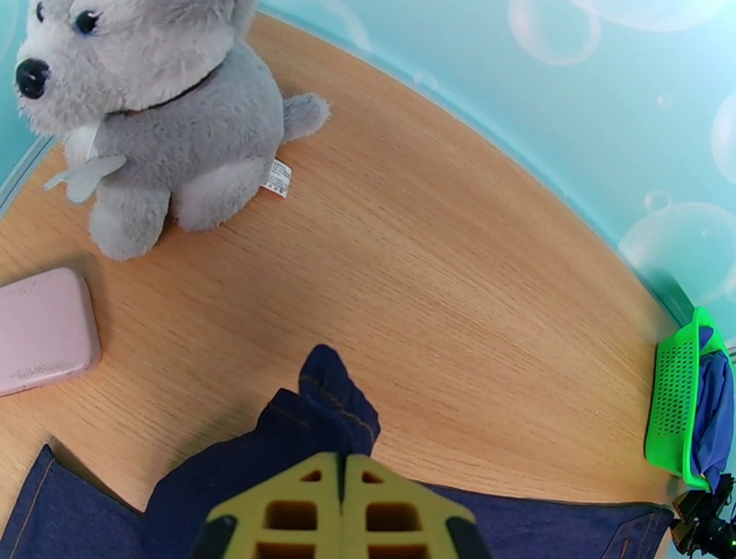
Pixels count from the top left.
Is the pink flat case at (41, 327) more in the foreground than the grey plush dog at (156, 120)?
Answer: no
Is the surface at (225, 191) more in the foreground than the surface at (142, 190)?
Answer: no
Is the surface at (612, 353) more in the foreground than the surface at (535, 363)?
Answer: no
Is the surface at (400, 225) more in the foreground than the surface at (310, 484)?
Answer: no
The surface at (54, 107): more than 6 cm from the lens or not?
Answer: yes
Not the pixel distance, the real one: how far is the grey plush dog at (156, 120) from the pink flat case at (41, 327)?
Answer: About 14 cm apart.
